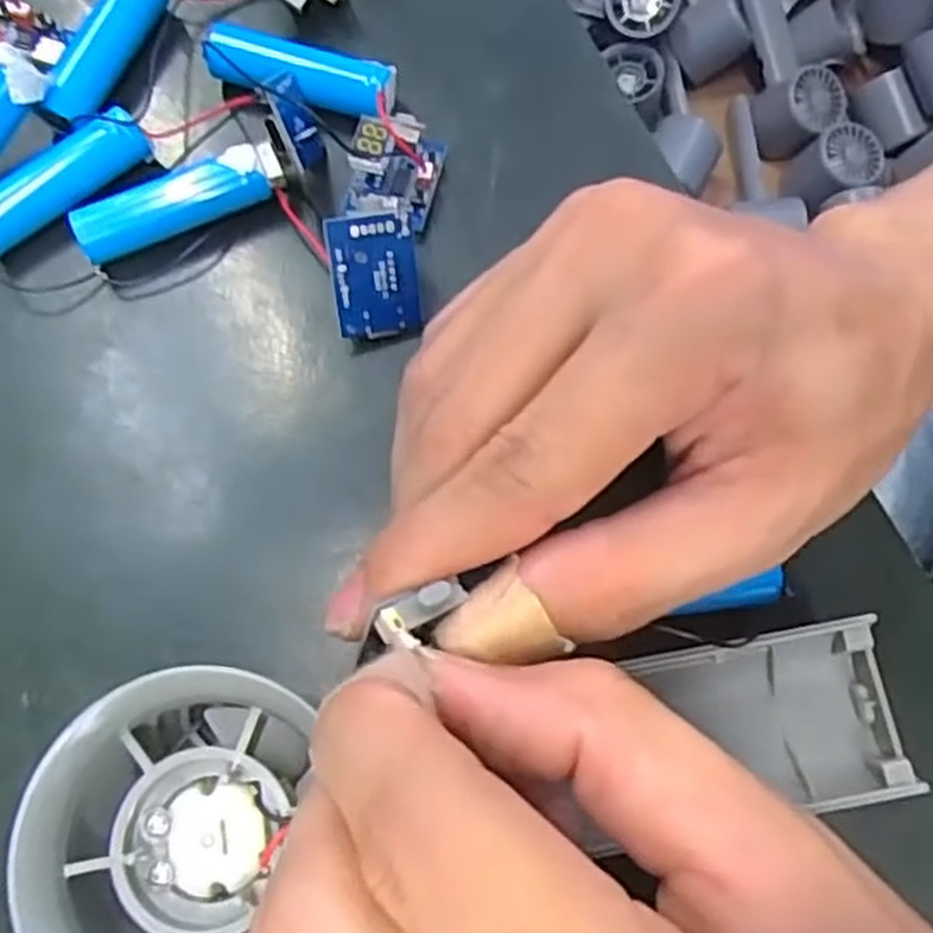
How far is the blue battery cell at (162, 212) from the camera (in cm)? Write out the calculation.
Endpoints: (77, 242), (277, 162)
Physical size ≈ 5.6 cm
Size in the image = √((277 - 77)² + (242 - 162)²) = 215 px
Focal length ≈ 870 px
Depth = focal length · physical size / size in the image = 870 · 5.6 / 215 = 22.7 cm
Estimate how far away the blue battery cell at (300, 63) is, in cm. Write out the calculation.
Endpoints: (202, 45), (395, 97)
Physical size ≈ 5.5 cm
Size in the image = √((395 - 202)² + (97 - 45)²) = 200 px
Depth = focal length · physical size / size in the image = 870 · 5.5 / 200 = 23.9 cm
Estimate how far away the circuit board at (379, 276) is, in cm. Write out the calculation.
Endpoints: (364, 213), (385, 338)
Physical size ≈ 3.1 cm
Size in the image = √((385 - 364)² + (338 - 213)²) = 127 px
Depth = focal length · physical size / size in the image = 870 · 3.1 / 127 = 21.2 cm
